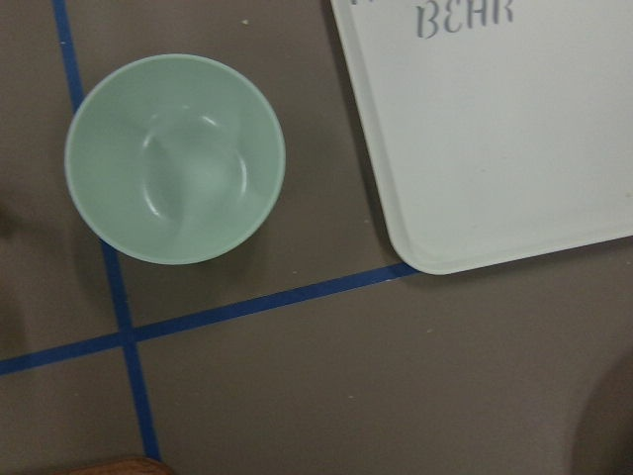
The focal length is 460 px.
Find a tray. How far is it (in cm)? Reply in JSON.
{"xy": [496, 103], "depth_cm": 34.8}
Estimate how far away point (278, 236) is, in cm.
33.5
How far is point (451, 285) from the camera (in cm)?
33.3
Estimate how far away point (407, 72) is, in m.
0.349
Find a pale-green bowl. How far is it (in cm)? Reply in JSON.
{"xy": [176, 152], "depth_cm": 32.8}
